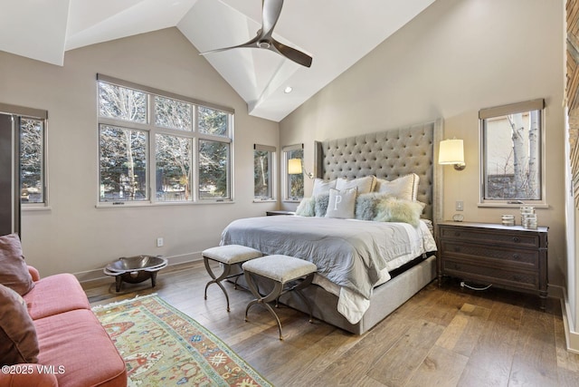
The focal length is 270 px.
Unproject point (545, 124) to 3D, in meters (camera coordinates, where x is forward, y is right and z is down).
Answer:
(2.87, 2.69, -0.72)

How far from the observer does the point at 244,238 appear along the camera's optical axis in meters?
3.10

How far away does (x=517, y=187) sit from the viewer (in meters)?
3.14

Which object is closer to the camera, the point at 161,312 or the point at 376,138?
the point at 161,312

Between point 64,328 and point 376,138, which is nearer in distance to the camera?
point 64,328

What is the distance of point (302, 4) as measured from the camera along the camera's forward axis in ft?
10.8

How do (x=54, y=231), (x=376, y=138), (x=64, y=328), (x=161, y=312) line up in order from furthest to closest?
(x=376, y=138)
(x=54, y=231)
(x=161, y=312)
(x=64, y=328)

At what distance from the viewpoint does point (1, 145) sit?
218 cm

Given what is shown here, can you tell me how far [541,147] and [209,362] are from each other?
12.5 feet

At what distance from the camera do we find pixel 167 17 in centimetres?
380

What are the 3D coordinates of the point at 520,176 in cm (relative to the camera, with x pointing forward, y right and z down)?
(313, 265, -20)

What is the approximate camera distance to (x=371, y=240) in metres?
2.34

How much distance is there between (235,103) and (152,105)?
1.45 metres

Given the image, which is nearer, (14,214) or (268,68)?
(14,214)

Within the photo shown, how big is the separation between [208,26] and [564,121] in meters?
4.47

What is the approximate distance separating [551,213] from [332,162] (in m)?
2.90

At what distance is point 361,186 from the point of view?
3.87 m

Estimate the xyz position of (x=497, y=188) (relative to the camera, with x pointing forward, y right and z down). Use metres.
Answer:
(3.28, 2.49, -0.05)

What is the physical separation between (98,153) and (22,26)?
1.43m

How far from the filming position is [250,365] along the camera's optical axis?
179cm

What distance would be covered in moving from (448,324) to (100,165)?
14.2 ft

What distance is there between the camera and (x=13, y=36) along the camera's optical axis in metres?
2.69

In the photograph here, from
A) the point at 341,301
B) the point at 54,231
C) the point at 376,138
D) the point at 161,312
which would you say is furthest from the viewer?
the point at 376,138
